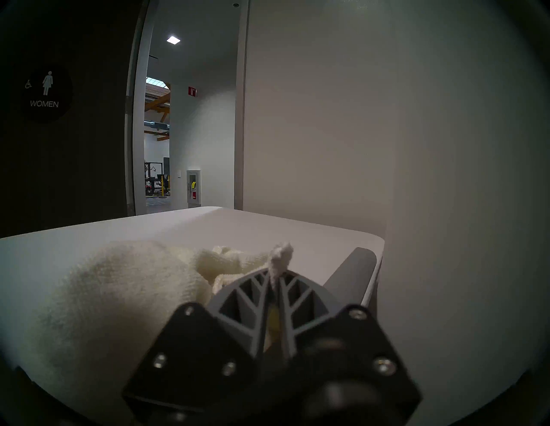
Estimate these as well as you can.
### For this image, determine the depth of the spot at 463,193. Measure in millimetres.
Estimated at 192 millimetres.

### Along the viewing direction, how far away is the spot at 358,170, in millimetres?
It's 521 millimetres away.

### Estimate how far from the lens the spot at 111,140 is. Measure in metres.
Estimated at 1.004 metres.

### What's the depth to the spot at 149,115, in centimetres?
Its depth is about 401.1 centimetres.

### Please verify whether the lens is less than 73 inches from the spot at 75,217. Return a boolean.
true

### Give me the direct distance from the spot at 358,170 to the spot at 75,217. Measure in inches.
About 50.1 inches.

